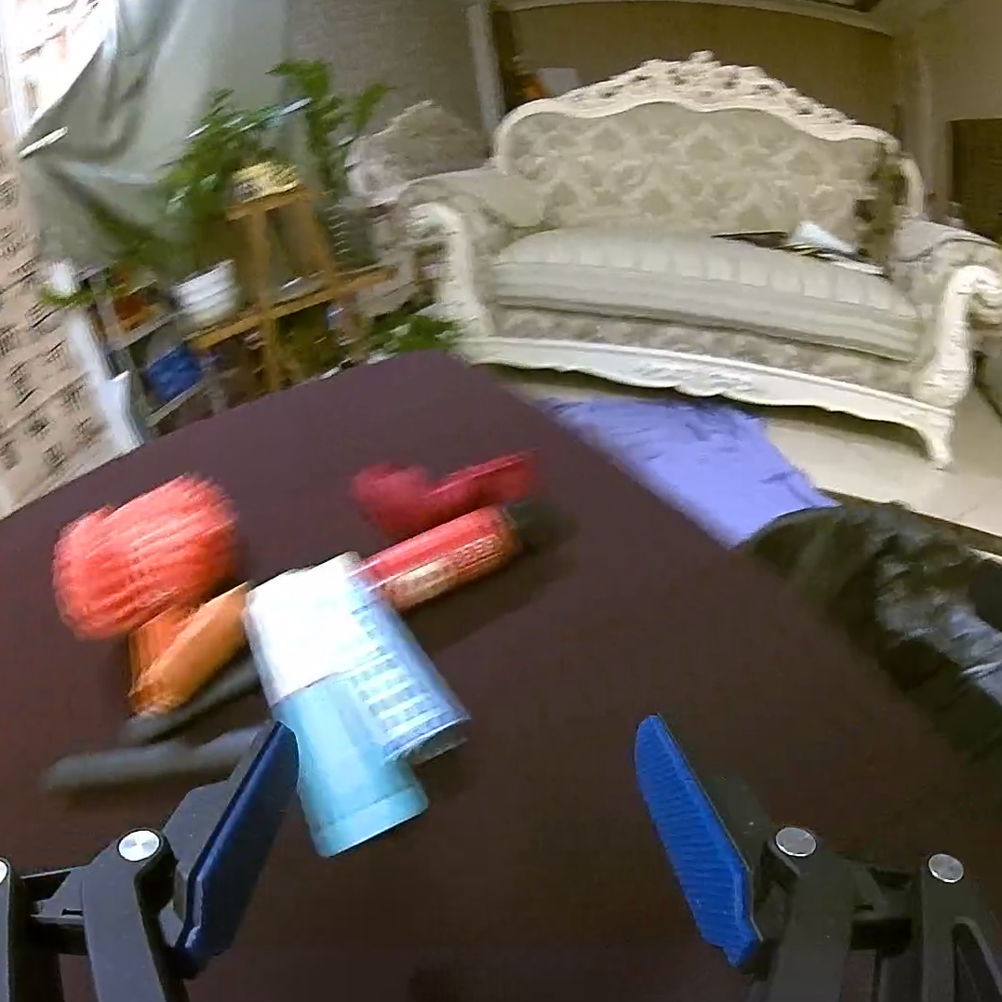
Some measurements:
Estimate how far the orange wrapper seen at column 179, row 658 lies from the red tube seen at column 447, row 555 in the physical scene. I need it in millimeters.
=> Approx. 97 mm.
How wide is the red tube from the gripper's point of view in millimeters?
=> Approx. 22 mm.
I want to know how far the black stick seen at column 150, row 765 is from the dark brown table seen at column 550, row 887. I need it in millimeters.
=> Approx. 127 mm.
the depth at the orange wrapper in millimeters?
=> Approx. 165 mm.
